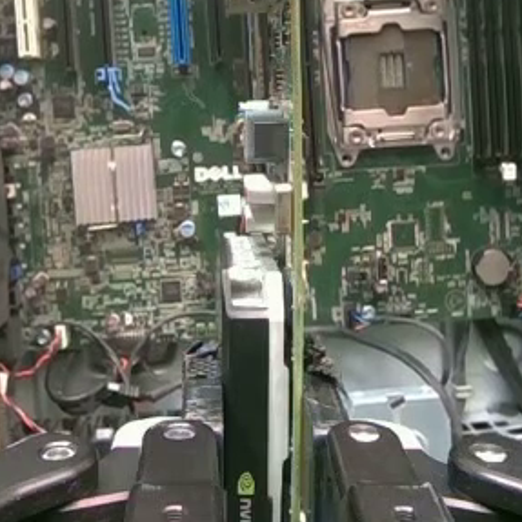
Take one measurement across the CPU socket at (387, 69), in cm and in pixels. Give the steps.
Real size ≈ 7.6 cm
Opposite edges: (325, 73), (459, 66)
Size in pixels = sqrt((459 - 325)^2 + (73 - 66)^2) = 134 px
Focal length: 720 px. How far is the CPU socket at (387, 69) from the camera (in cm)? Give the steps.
Distance from the camera = focal length * real size / size in pixels = 720 * 7.6 / 134 = 40.8 cm
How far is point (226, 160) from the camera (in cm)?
39.9
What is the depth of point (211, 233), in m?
0.400
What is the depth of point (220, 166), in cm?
39.9
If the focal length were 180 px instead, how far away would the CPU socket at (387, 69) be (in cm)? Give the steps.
Distance from the camera = focal length * real size / size in pixels = 180 * 7.6 / 134 = 10.2 cm
